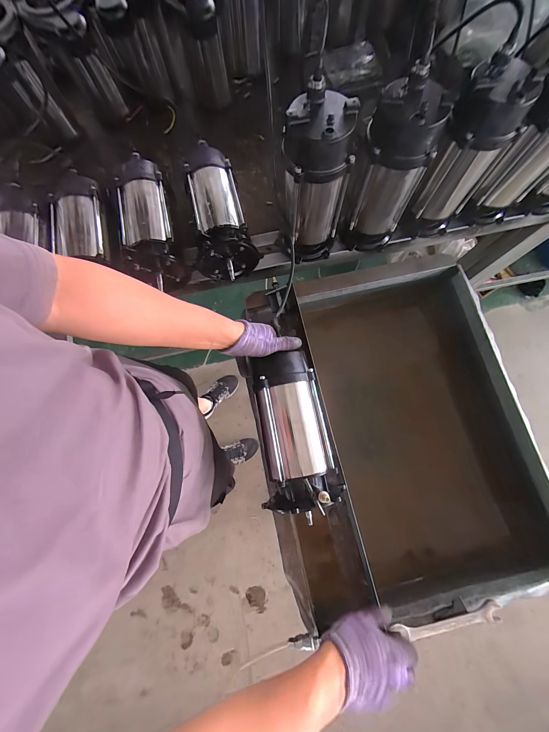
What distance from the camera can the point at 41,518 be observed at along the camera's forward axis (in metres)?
0.170

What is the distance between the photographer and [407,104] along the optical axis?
0.419 m

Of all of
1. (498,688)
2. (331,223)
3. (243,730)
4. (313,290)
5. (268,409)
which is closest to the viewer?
(243,730)

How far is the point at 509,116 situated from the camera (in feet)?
1.411

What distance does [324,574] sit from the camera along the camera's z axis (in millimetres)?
777

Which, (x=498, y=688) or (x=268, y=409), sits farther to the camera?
(x=498, y=688)

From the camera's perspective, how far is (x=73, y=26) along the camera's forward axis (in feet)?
1.828

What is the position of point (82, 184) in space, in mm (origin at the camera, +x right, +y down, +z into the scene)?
(-444, -419, 606)

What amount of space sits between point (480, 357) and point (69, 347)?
83.5 cm

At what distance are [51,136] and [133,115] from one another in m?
0.254

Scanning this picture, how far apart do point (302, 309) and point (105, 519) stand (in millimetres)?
623

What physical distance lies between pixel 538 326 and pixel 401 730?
2.105 metres

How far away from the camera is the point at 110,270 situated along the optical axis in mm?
341

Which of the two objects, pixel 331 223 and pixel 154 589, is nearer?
pixel 331 223

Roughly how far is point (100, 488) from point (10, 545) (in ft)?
0.243

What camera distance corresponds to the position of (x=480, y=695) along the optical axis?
1148mm

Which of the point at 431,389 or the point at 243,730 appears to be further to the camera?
the point at 431,389

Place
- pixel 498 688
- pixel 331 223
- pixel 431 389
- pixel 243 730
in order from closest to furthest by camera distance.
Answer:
pixel 243 730 < pixel 331 223 < pixel 431 389 < pixel 498 688

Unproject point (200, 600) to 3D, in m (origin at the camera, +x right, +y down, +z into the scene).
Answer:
(-0.346, 1.090, 1.222)

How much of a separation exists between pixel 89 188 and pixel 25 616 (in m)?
0.764

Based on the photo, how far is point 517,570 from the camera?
0.561m

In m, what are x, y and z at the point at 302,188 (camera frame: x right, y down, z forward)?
(0.054, -0.342, 0.506)

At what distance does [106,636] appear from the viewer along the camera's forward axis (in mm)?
1155
